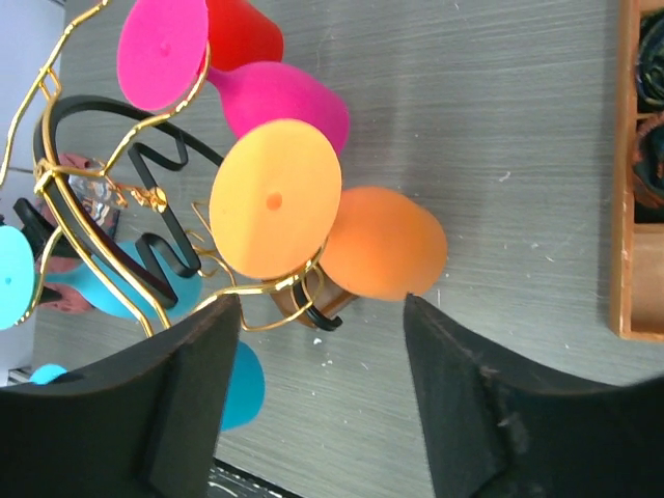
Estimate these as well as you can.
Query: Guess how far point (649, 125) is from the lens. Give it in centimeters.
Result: 28.9
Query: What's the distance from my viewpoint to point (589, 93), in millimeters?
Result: 368
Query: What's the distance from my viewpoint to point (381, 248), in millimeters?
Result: 246
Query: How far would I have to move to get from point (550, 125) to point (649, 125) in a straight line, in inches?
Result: 3.9
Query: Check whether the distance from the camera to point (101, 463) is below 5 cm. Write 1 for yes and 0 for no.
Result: 0
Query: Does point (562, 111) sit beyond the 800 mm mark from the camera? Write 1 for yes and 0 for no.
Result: 0
